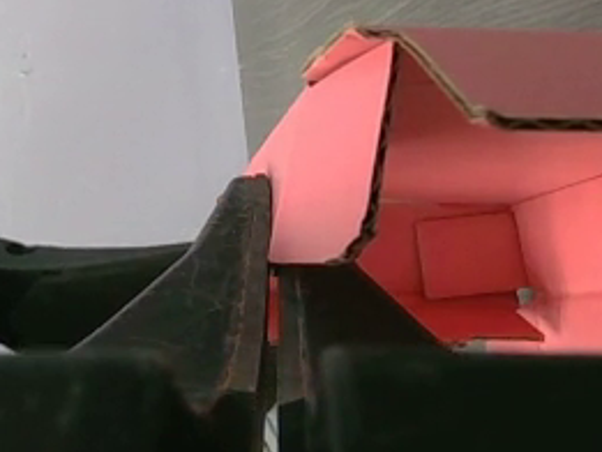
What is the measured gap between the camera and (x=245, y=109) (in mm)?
695

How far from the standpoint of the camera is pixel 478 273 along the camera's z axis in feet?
0.744

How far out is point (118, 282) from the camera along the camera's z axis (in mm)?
251

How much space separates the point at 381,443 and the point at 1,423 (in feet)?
0.046

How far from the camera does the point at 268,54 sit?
56.3 centimetres

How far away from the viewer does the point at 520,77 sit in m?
0.090

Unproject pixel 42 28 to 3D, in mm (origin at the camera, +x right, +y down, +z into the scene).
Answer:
(-208, -159, 711)

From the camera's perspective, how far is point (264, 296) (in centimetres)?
9.9

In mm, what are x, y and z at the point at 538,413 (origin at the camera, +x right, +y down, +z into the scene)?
(9, 7, 35)

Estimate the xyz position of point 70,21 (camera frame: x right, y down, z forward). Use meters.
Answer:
(-0.187, -0.165, 0.715)

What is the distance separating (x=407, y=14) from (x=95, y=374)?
0.927ft

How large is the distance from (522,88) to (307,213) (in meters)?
0.035

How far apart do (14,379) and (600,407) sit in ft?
0.072

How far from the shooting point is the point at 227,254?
0.365 ft

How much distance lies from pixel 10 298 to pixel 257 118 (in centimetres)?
39.6

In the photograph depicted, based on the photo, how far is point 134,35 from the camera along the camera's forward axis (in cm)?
72.6

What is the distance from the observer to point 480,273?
8.93 inches

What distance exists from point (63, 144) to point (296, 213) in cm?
63.9
